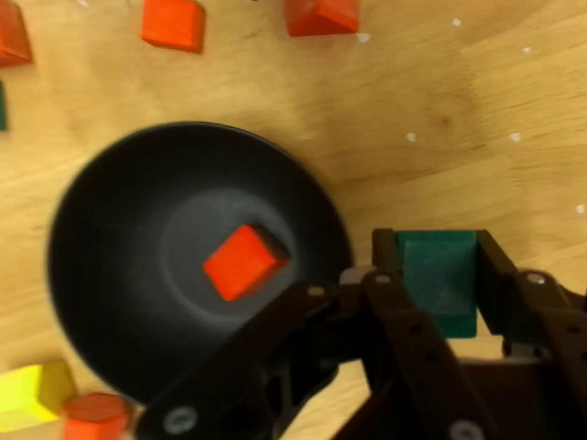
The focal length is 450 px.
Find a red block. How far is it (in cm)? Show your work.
Position in the image: (239, 261)
Edge pixels: (215, 288), (272, 237)
Span in the image = √((272 - 215)² + (288 - 237)²) = 76 px
Real span ≈ 4.7 cm
Distance from the camera = focal length × real span / span in the image = 450 × 4.7 / 76 = 27.8 cm
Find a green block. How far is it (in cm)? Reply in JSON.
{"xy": [440, 281], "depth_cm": 15.5}
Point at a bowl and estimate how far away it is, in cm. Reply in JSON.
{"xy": [117, 201], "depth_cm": 26.9}
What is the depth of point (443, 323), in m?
0.155
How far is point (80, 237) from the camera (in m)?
0.258
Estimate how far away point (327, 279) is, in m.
0.287
